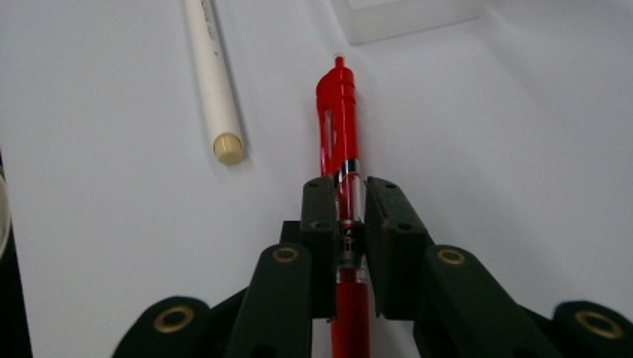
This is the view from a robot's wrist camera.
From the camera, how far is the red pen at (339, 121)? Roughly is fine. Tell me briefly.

Around 104 millimetres.

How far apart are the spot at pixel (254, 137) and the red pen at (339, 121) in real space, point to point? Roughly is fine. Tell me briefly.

That's roughly 47 millimetres.

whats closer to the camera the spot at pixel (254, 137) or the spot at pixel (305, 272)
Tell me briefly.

Pretty sure it's the spot at pixel (305, 272).

